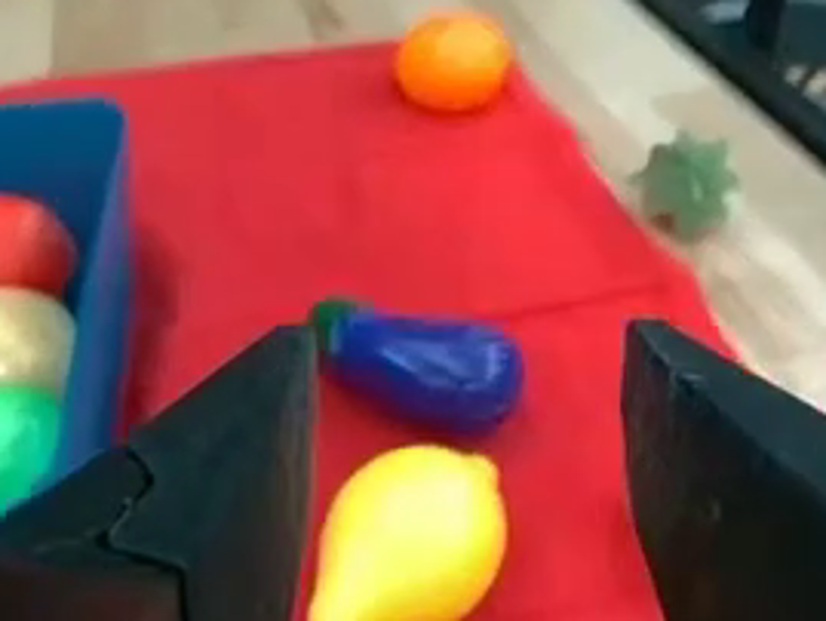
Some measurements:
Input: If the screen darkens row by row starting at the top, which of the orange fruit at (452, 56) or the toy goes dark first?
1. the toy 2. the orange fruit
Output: 2
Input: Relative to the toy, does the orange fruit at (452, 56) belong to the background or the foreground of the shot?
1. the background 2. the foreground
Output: 1
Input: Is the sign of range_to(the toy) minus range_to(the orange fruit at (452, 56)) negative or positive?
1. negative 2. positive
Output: 1
